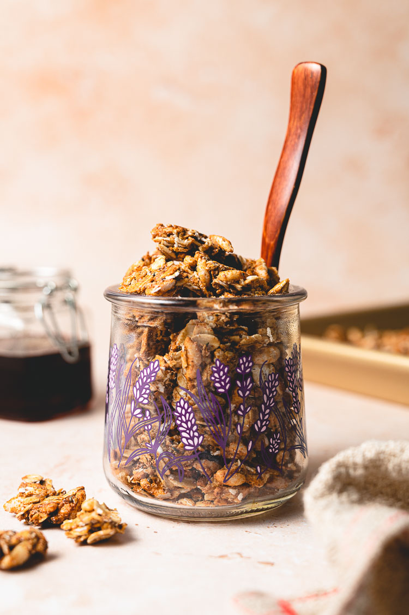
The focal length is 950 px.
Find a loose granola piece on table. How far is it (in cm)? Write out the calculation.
Location: (44, 502)
Opposite edges: (6, 502), (82, 502)
Size in pixels = 82 − 6 = 76 px
Real size ≈ 2.7 cm
Depth = focal length × real size / size in pixels = 950 × 2.7 / 76 = 33.8 cm
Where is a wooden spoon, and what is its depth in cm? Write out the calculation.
Location: (293, 154)
Opposite edges: (269, 265), (315, 62)
Size in pixels = √((315 − 269)² + (265 − 62)²) = 208 px
Real size ≈ 7.8 cm
Depth = focal length × real size / size in pixels = 950 × 7.8 / 208 = 35.6 cm
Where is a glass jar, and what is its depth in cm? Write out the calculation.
Location: (205, 404)
Opposite edges: (203, 299), (207, 518)
Size in pixels = √((207 − 203)² + (518 − 299)²) = 219 px
Real size ≈ 7.5 cm
Depth = focal length × real size / size in pixels = 950 × 7.5 / 219 = 32.5 cm
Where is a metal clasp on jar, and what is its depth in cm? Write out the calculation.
Location: (53, 323)
Opposite edges: (51, 280), (73, 362)
Size in pixels = √((73 − 51)² + (362 − 280)²) = 85 px
Real size ≈ 4.3 cm
Depth = focal length × real size / size in pixels = 950 × 4.3 / 85 = 48.1 cm
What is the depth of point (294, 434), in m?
0.336
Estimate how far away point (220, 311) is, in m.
0.318
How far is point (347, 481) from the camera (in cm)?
30.2
